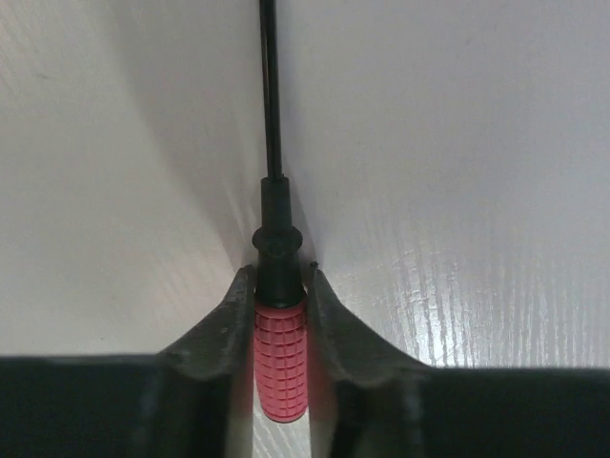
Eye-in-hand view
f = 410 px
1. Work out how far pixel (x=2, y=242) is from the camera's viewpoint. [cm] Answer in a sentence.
The depth of pixel (x=2, y=242) is 14.0 centimeters.
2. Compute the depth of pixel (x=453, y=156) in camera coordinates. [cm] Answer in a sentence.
Pixel (x=453, y=156) has a depth from the camera of 12.9 centimeters.
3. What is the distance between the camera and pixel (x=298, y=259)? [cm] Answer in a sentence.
Relative to the camera, pixel (x=298, y=259) sits at a depth of 13.3 centimeters.
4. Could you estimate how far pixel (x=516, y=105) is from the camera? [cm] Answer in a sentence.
The distance between the lens and pixel (x=516, y=105) is 12.2 centimeters.
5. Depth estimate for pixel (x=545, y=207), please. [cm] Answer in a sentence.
Relative to the camera, pixel (x=545, y=207) sits at a depth of 13.9 centimeters.
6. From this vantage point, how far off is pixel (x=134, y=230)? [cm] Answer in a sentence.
By my estimate, pixel (x=134, y=230) is 13.9 centimeters from the camera.
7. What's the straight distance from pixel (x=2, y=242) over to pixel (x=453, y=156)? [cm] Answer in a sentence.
Measured in 3D, the distance from pixel (x=2, y=242) to pixel (x=453, y=156) is 15.6 centimeters.
